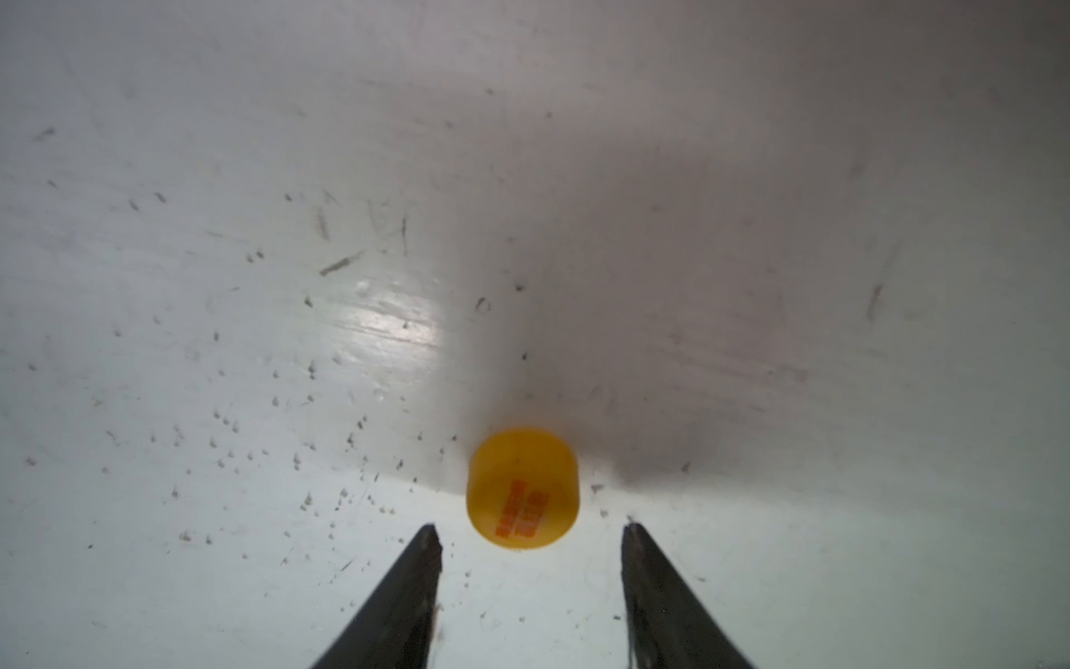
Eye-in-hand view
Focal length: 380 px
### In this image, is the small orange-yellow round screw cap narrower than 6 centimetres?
Yes

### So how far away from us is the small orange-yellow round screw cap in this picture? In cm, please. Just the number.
9.2

